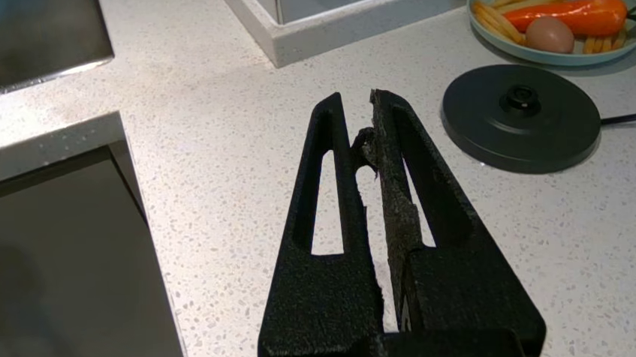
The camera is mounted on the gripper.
Measure the width of the round black base disc from the image. Answer in mm. Leave out the unit.
134
Which is nearest the camera out of the round black base disc and the counter?
round black base disc
